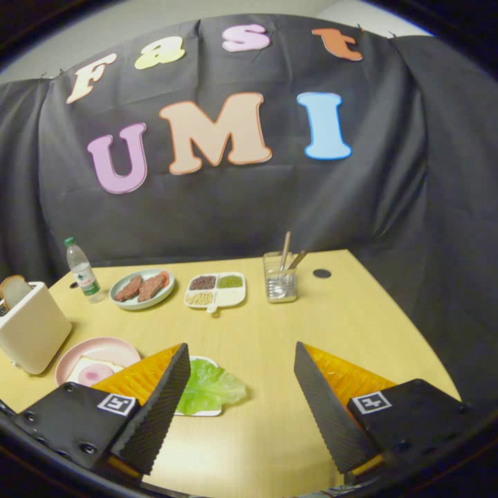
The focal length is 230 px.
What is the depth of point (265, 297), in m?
0.595
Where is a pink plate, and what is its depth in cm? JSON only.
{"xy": [113, 350], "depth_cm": 38.5}
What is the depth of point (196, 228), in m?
0.880
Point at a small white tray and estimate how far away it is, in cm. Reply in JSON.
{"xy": [229, 296], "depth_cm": 57.4}
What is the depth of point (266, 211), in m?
0.828
